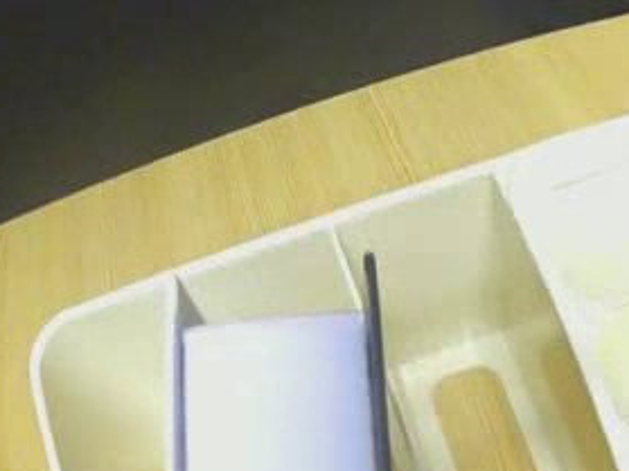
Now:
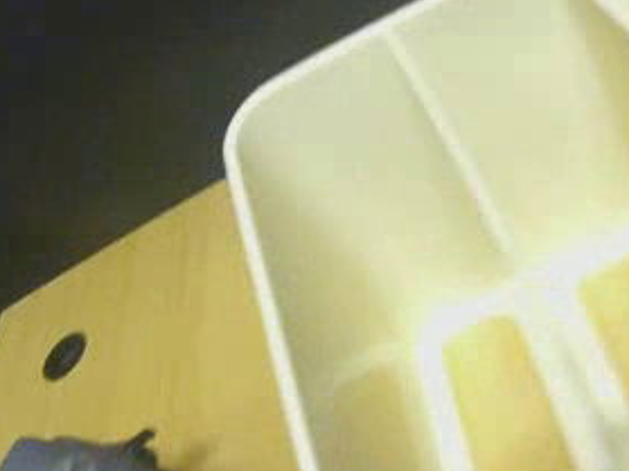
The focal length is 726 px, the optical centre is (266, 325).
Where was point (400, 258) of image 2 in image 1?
[167, 404]
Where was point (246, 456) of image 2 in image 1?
out of view
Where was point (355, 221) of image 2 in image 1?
[131, 392]
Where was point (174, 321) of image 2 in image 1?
out of view
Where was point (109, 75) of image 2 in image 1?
out of view
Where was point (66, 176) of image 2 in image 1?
out of view
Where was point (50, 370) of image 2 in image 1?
out of view
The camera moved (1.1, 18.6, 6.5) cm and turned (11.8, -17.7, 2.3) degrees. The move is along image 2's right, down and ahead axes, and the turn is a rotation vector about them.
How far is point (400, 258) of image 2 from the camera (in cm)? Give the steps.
In image 1: (167, 404)
Lens distortion: too large to triangulate
Depth ~ 36.3 cm
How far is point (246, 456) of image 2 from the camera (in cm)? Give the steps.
In image 1: out of view, so can't triangulate
Depth ~ 43.4 cm
